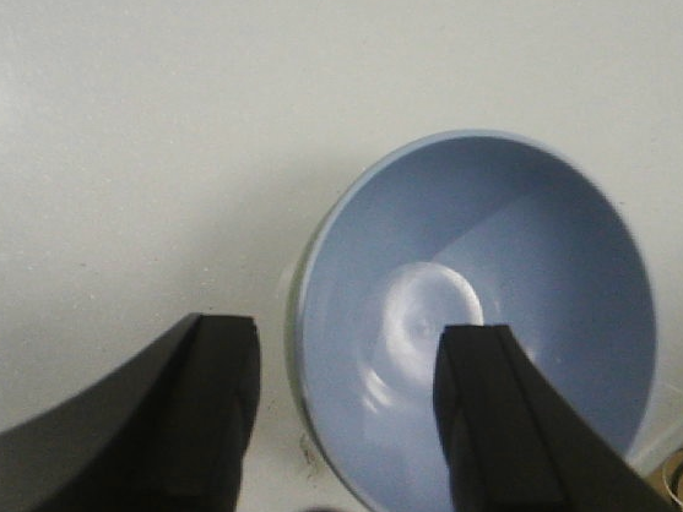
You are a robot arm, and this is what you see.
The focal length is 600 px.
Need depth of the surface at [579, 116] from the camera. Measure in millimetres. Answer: approx. 293 millimetres
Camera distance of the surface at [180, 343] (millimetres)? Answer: approx. 103 millimetres
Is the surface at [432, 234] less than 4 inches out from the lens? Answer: nope
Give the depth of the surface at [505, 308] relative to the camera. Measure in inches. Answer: approx. 10.0 inches
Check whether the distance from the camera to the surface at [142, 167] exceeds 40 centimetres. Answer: nope
